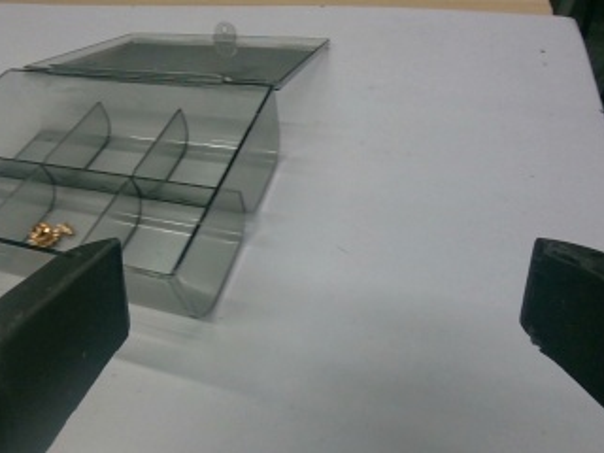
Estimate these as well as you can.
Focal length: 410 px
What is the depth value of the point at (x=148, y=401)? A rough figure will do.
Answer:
16 centimetres.
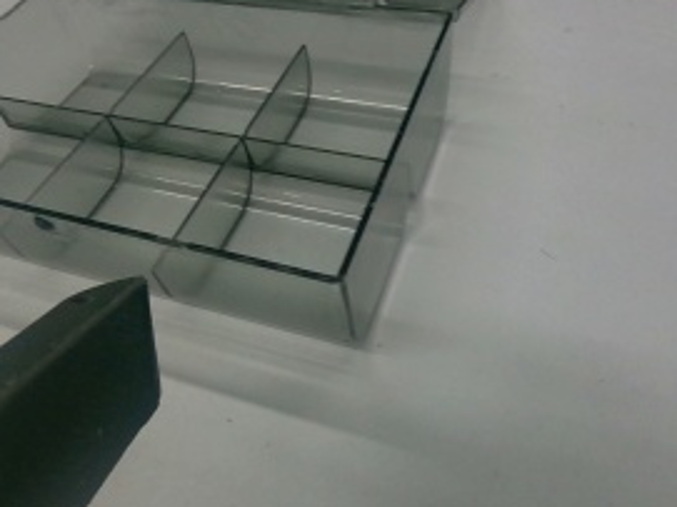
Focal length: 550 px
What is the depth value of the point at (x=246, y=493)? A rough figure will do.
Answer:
15 centimetres.
